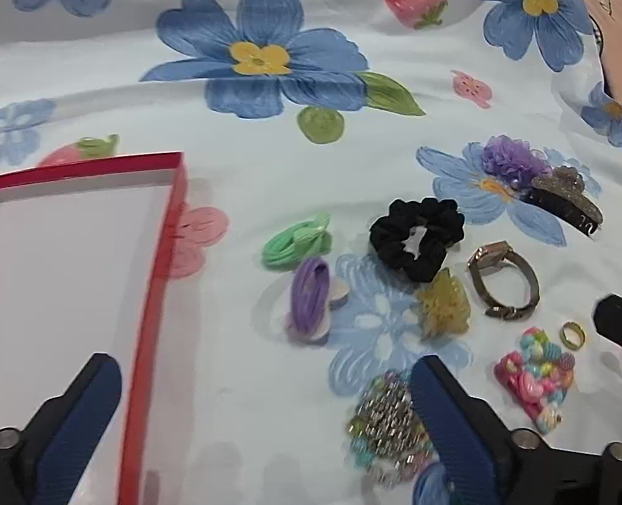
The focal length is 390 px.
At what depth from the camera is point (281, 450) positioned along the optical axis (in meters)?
0.171

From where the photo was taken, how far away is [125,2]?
0.367 meters

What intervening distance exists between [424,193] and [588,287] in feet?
0.572

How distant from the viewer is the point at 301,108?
15.17 inches

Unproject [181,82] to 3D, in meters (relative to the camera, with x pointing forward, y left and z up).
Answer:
(0.363, 0.133, 0.181)

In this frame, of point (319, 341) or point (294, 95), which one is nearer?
point (319, 341)

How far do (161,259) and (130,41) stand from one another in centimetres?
35.2

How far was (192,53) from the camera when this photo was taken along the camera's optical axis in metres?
0.420

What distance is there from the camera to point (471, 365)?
0.218 m

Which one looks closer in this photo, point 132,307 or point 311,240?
point 132,307

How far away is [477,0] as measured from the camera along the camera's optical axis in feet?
1.677

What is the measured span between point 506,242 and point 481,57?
43.1 centimetres

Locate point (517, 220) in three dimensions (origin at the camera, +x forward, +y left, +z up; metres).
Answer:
(0.308, -0.185, 0.028)

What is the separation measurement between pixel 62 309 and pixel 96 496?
0.124 m

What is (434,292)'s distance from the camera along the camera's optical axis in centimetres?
22.8

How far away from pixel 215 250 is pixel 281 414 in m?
0.120

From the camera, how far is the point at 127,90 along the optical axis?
34.9 cm

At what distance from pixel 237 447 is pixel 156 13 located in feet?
1.598

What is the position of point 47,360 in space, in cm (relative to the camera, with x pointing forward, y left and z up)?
(18.3, 15.4, -6.5)

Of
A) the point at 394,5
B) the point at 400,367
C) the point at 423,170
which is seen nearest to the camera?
the point at 400,367

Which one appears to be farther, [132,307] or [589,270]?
[589,270]

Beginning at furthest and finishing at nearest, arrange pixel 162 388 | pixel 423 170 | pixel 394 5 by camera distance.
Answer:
pixel 394 5 > pixel 423 170 > pixel 162 388

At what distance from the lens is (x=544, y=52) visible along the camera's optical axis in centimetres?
52.2
